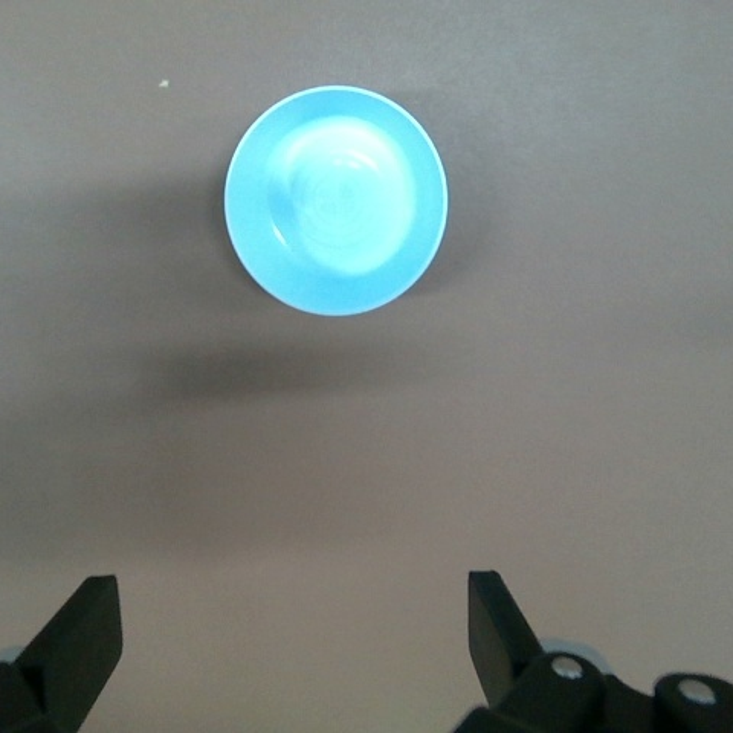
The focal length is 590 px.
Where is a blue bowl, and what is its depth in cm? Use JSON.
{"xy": [336, 200], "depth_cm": 35.9}
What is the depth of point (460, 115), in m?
0.340
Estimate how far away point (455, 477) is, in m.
0.420
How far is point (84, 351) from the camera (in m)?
0.401
